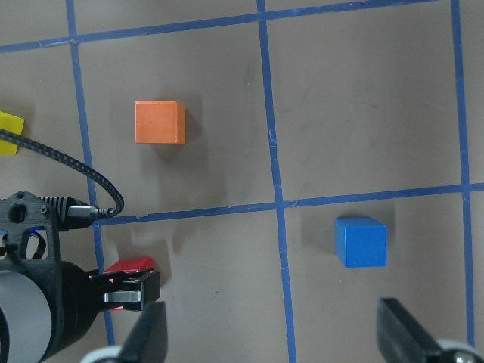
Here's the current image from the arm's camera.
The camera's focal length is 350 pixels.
Q1. Which one is closer to the fingertips here, the yellow block at [10, 122] or the blue block at [360, 236]? Format: JSON
A1. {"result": "blue block"}

